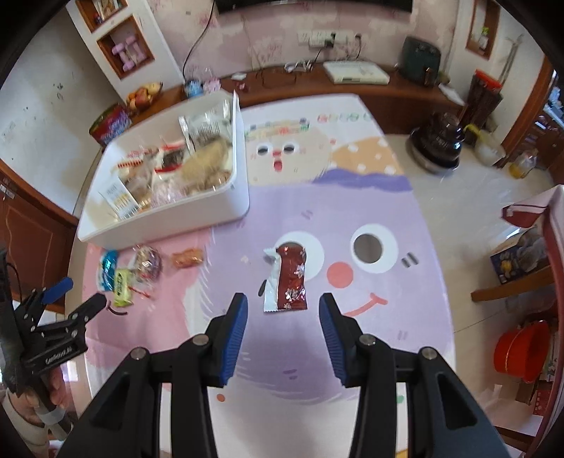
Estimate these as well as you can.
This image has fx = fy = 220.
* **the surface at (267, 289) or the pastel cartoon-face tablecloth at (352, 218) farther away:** the pastel cartoon-face tablecloth at (352, 218)
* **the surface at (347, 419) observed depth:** 18.6 centimetres
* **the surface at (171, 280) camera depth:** 28.2 centimetres
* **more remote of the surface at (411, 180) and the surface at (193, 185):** the surface at (411, 180)
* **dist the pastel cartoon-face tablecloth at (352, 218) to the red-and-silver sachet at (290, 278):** 11.7 centimetres
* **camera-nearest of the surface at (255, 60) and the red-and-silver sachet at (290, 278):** the red-and-silver sachet at (290, 278)
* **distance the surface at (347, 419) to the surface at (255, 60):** 155.4 centimetres
